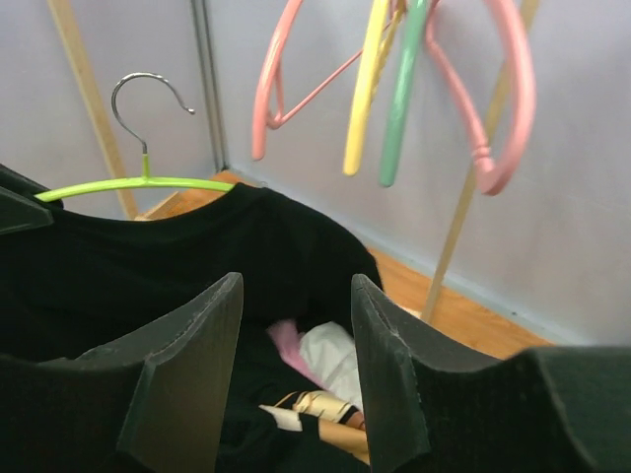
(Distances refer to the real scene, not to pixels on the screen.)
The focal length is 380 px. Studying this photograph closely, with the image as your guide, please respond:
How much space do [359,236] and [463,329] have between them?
28.5 centimetres

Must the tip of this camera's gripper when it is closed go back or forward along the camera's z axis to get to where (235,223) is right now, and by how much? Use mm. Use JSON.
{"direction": "forward", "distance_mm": 188}

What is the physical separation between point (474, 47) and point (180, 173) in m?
0.710

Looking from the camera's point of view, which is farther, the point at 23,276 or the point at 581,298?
the point at 581,298

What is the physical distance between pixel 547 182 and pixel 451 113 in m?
0.172

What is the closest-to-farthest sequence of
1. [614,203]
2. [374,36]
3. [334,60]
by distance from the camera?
[374,36] < [614,203] < [334,60]

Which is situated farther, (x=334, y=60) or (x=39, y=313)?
(x=334, y=60)

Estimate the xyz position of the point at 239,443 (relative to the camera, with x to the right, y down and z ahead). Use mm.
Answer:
(-59, 169, 307)

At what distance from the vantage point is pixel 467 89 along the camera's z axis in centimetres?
55.1

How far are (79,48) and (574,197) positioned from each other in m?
0.753

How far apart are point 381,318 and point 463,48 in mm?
549

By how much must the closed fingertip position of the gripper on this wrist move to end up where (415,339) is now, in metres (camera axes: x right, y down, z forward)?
(0.029, 0.004, -0.065)

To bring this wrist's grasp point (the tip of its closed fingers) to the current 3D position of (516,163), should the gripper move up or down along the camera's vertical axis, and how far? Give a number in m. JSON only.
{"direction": "up", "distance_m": 0.061}

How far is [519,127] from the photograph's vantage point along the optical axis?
21.7 cm

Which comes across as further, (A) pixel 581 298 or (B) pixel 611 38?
(A) pixel 581 298

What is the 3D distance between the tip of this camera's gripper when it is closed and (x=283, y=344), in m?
0.333

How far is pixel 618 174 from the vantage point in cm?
48.6

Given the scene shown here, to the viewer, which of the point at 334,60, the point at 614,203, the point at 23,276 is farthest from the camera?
the point at 334,60

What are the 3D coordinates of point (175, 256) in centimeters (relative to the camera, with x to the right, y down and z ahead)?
(-12.0, 2.0, 33.7)

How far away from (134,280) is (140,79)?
0.594 metres

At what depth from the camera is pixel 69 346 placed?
0.353m

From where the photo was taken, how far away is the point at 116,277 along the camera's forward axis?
1.096 ft

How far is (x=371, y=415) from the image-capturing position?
0.101m

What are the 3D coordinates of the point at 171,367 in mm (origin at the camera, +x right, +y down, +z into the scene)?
(-28, 26, 75)

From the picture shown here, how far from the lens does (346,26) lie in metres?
0.624

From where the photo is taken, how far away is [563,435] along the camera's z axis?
1.23 inches

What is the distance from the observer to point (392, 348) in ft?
0.259
